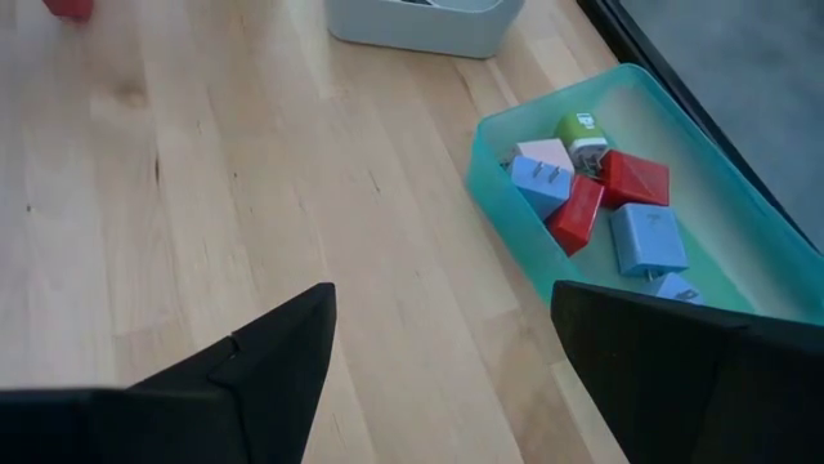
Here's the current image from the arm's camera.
The left-right offset of the red bar seen at x=571, y=223 with respect to the end effector is 10.9 cm right.
Ignoring sideways offset, the red bar seen at x=571, y=223 is ahead of the fingertips along the gripper's axis by 19.8 cm.
